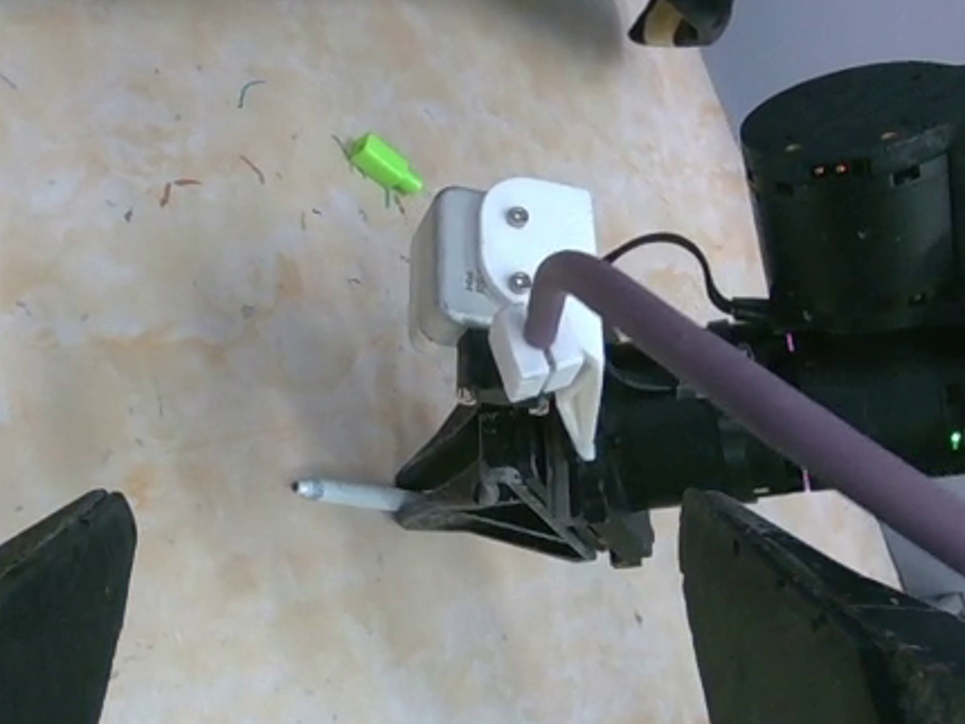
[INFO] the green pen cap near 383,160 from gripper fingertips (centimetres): 32
